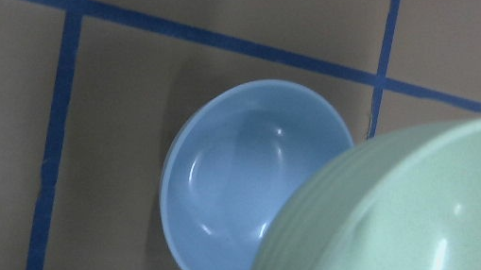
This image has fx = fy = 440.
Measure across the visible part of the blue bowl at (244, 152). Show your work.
Real span ≈ 13.1 cm
Opposite edges: (176, 262), (303, 86)
Span in the image = √((303 - 176)² + (262 - 86)²) = 217 px
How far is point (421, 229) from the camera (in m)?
0.178
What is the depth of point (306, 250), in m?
0.112
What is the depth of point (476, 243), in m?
0.181
